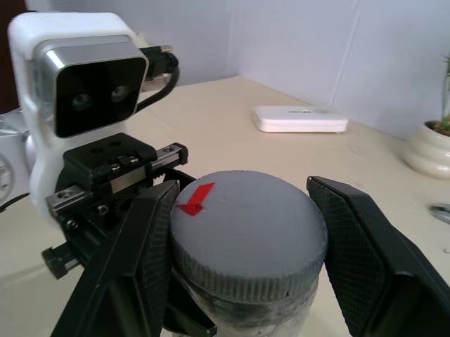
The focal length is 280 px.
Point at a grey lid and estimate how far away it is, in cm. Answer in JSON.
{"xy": [246, 225], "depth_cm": 8.2}
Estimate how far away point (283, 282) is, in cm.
6.9
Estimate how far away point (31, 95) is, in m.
0.12
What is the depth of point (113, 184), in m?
0.13
